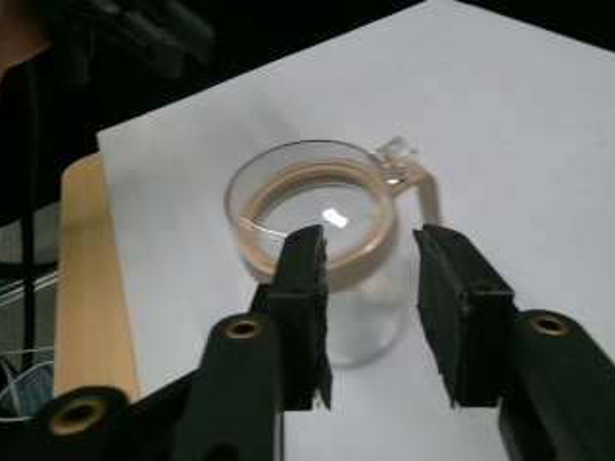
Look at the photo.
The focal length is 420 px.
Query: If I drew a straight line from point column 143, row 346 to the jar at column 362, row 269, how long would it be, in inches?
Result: 7.1 in
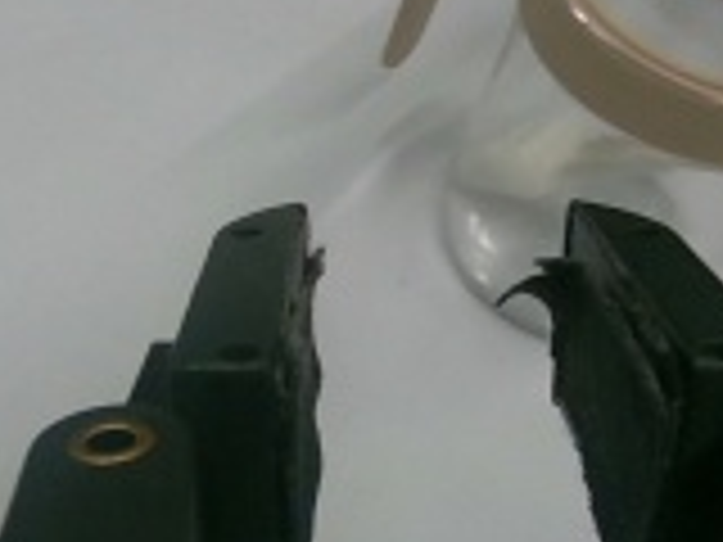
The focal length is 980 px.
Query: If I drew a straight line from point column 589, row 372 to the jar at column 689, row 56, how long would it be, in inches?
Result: 5.4 in
